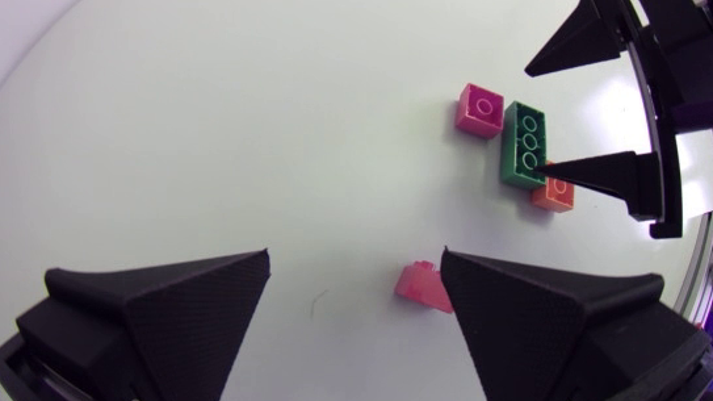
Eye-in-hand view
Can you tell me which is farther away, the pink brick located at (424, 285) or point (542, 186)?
Point (542, 186) is further away.
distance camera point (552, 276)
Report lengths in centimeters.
It's roughly 6.2 centimeters from the lens.
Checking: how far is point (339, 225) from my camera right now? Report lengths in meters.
Depth: 0.195 meters.
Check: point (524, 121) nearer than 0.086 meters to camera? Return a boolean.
false
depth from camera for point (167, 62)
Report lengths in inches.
I'd say 8.4 inches.
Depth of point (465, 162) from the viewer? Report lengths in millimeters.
About 211 millimeters from the camera.
